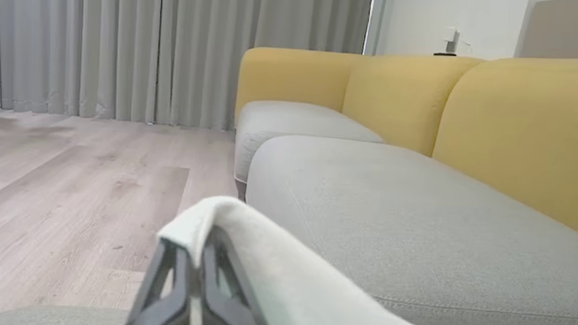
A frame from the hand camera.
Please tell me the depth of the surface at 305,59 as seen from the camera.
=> 2.94 m
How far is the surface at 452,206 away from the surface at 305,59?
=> 2.18 m
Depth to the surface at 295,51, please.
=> 3.01 m
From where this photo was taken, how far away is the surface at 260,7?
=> 3.56 m
